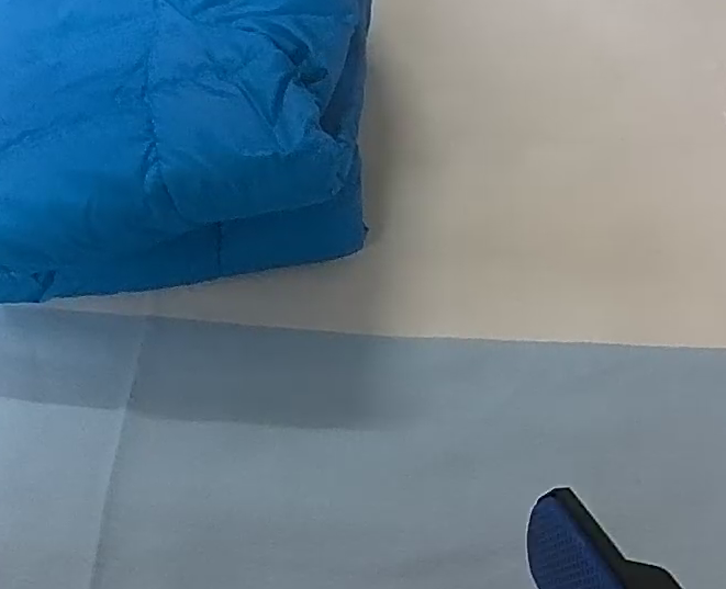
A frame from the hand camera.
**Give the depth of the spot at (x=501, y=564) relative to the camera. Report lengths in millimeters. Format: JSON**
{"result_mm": 284}

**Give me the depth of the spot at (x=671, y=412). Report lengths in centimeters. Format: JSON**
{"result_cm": 32.4}

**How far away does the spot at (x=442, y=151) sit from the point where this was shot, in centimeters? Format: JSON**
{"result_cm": 39.5}

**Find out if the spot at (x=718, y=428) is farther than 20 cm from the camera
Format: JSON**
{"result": true}

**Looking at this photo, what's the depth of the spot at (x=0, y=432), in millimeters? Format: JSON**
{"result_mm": 302}

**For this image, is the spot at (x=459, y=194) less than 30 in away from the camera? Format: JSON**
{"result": true}

